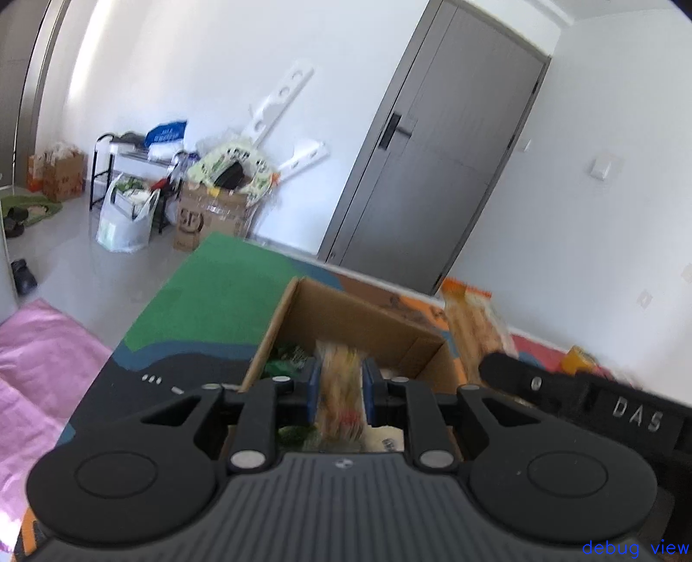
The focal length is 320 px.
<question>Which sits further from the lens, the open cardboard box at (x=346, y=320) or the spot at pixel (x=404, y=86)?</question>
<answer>The spot at pixel (x=404, y=86).</answer>
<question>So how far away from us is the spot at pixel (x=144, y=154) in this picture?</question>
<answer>Roughly 4.9 feet.</answer>
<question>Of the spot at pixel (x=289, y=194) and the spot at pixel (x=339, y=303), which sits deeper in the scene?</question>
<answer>The spot at pixel (x=289, y=194).</answer>
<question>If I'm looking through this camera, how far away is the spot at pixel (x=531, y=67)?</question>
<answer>Roughly 4.6 feet.</answer>
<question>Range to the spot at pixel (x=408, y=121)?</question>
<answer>Roughly 5.4 feet.</answer>
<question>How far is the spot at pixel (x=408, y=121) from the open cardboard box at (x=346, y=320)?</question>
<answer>Roughly 5.6 feet.</answer>
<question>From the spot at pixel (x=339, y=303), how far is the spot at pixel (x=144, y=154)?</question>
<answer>Roughly 6.1 feet.</answer>
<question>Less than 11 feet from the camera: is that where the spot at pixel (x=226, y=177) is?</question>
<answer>Yes.</answer>
